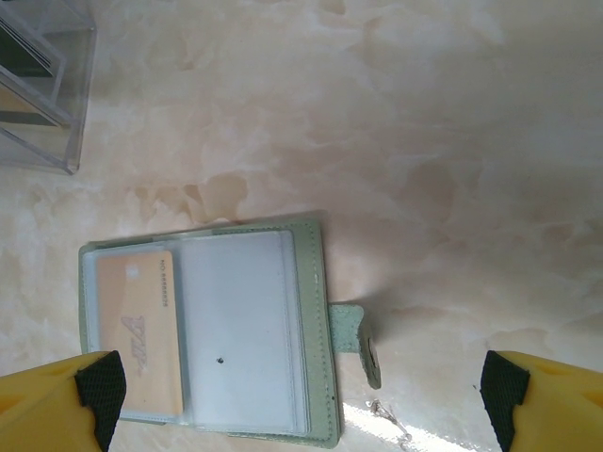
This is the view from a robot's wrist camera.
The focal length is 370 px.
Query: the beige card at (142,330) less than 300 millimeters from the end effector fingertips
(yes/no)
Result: yes
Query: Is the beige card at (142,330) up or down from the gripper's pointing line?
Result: down
